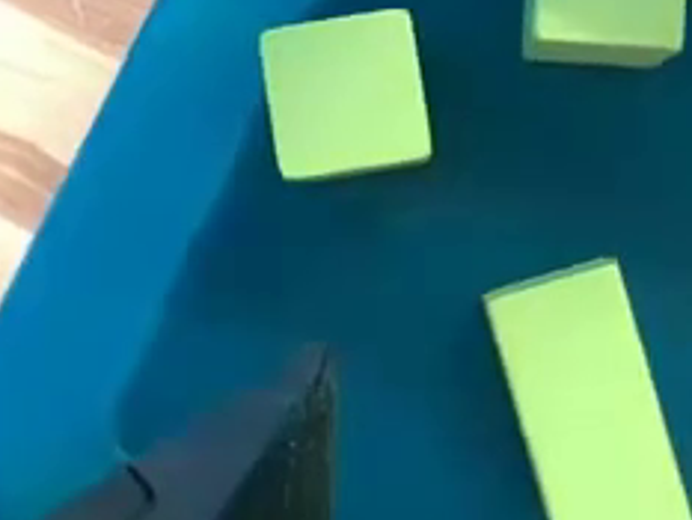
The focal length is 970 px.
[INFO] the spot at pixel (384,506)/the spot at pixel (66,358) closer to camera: the spot at pixel (66,358)
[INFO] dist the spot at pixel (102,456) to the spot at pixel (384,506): 2.5 inches
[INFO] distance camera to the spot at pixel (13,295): 6.2 inches
